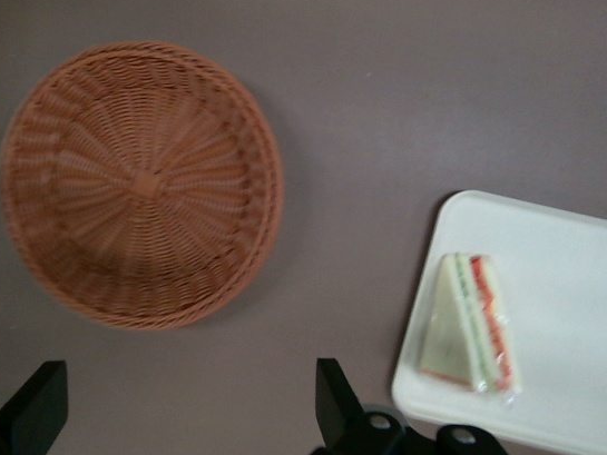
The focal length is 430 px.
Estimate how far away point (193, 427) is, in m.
0.508
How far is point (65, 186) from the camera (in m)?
0.479
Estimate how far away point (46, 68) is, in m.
0.483
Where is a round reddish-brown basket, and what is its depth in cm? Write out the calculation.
Pixel: (143, 179)
Edges: (141, 42), (141, 328)
Span in pixels = 328 - 42 = 286 px
Physical span ≈ 28.9 cm
Depth = focal length * physical span / span in pixels = 430 * 28.9 / 286 = 43.5 cm
